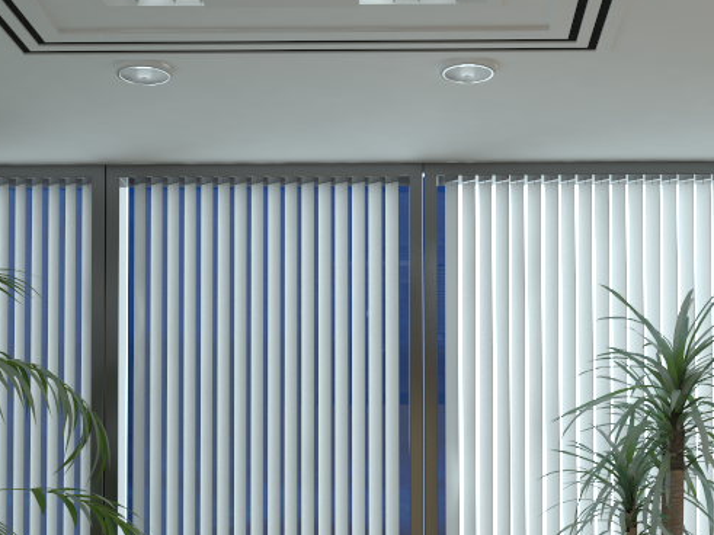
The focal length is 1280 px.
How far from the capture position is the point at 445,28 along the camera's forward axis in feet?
15.3

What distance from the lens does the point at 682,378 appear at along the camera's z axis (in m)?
5.20

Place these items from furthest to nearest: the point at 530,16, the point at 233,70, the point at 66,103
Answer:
the point at 66,103
the point at 233,70
the point at 530,16

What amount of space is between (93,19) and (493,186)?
7.81ft

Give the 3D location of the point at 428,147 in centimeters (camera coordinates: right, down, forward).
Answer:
(33, -54, 605)

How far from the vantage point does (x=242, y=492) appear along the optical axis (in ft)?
20.1

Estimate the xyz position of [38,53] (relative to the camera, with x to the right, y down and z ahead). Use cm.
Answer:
(-116, -76, 495)

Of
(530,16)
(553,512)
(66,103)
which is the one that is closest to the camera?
(530,16)

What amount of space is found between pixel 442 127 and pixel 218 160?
116 cm

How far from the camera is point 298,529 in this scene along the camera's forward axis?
612 centimetres

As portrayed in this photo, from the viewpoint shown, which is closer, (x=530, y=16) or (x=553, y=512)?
(x=530, y=16)

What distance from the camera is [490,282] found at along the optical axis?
6236 mm

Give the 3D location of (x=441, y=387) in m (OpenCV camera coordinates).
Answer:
(0.41, 0.58, 6.21)

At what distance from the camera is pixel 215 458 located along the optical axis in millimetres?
6210

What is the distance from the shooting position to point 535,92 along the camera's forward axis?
5305 millimetres

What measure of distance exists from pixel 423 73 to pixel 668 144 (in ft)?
4.73

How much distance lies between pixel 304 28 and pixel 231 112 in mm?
978

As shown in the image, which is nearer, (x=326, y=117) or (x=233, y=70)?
(x=233, y=70)

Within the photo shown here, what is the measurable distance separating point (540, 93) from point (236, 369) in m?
2.01

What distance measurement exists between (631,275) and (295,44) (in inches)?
88.7

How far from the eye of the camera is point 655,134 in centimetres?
581

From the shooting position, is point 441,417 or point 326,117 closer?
point 326,117

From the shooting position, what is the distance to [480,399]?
6.16 meters
